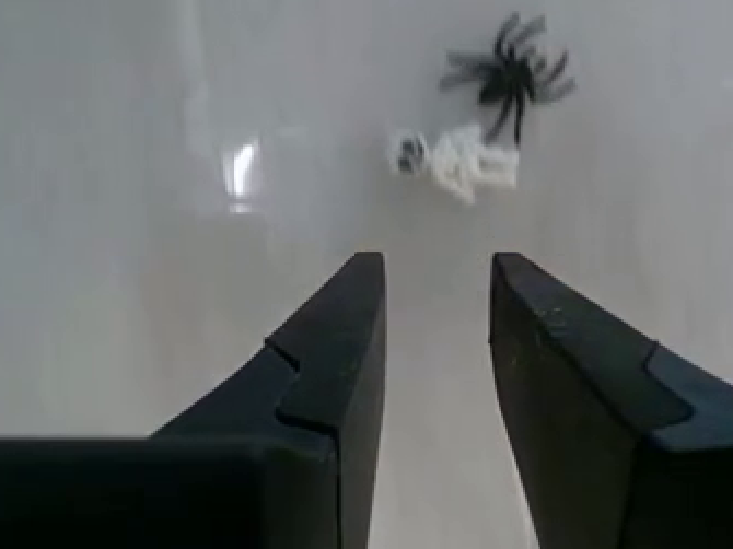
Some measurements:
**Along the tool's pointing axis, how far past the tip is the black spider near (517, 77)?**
approximately 9.4 centimetres

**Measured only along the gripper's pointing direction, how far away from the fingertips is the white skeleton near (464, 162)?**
approximately 7.9 centimetres

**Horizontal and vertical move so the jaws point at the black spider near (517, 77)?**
2.5 centimetres to the right, 1.2 centimetres up

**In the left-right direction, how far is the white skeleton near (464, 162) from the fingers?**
1.0 centimetres to the right

